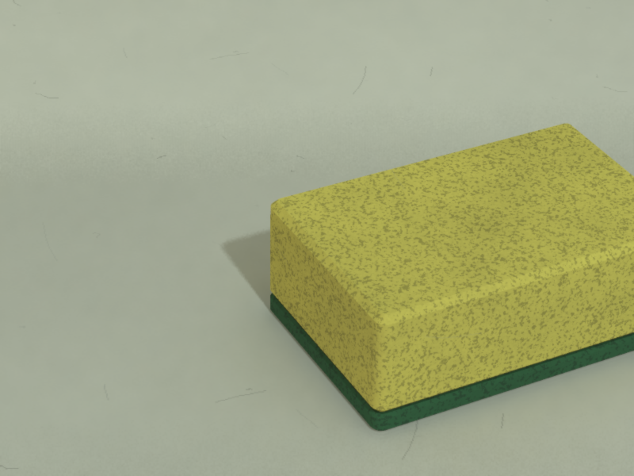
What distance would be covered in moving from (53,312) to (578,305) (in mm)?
157

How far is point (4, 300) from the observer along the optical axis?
0.620 m

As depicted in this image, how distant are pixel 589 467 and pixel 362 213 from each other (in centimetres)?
9.8

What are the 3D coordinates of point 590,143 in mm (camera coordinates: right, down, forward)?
(83, -29, 626)

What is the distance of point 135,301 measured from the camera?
0.621 meters

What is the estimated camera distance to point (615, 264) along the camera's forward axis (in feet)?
1.902

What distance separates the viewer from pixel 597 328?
0.590m

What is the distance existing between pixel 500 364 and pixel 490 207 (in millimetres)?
48

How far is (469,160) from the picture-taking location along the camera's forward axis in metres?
0.617

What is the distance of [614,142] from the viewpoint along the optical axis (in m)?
0.704

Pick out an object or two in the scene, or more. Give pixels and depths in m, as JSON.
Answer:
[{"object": "sponge", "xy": [460, 273], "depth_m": 0.567}]

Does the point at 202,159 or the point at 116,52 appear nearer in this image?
the point at 202,159

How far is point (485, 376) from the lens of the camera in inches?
22.74

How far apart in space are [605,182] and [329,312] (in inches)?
3.76

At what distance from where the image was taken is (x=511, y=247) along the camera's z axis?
0.578 metres

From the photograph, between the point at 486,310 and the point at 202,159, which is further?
the point at 202,159

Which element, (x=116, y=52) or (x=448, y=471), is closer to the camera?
(x=448, y=471)

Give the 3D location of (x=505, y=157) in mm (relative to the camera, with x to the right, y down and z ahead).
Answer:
(57, -24, 619)
